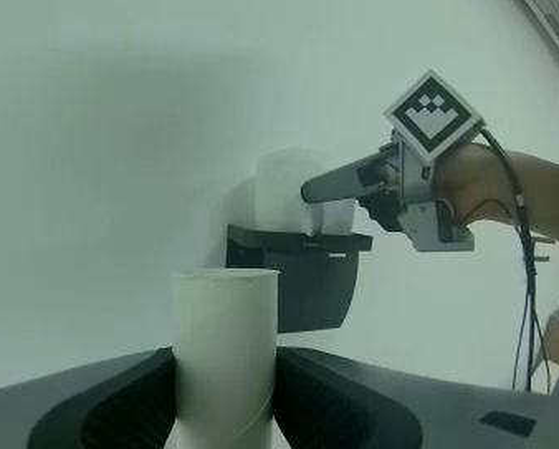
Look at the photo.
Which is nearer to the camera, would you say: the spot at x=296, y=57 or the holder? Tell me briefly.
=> Pretty sure it's the holder.
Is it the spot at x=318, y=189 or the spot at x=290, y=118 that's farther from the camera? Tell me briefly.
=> It would be the spot at x=290, y=118.
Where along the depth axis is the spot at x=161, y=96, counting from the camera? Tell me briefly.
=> Close to 304 mm.
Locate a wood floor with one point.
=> I'd need a view that shows the wood floor, and this one doesn't.
